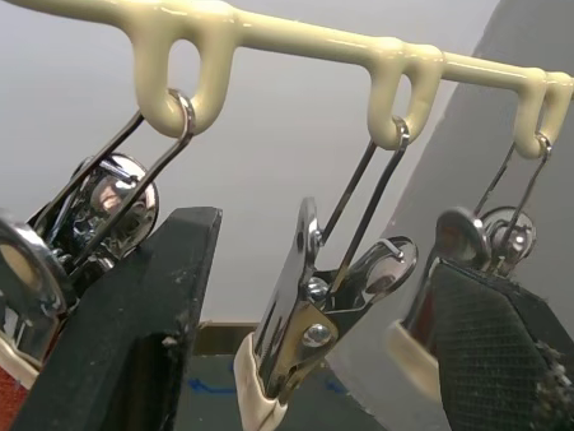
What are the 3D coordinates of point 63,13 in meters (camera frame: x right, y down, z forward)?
(-0.039, -0.035, 0.088)

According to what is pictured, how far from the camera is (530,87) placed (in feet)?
0.48

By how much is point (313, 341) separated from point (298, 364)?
1.2 cm

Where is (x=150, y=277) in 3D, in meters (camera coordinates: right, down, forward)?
(-0.020, 0.009, 0.075)

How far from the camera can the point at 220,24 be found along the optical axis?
96mm

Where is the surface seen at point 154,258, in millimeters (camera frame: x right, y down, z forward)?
(-21, 7, 80)

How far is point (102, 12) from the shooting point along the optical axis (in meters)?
0.09

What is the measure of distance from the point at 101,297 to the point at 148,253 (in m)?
0.01

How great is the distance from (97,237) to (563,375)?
0.256 feet

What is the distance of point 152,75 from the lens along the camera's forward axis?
0.09 m

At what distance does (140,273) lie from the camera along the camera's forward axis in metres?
0.08

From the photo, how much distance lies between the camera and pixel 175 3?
0.299 ft

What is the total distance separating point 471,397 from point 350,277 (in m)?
0.04

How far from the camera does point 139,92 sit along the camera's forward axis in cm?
9.5

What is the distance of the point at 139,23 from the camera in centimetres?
8.9

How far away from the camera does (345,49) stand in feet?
0.38
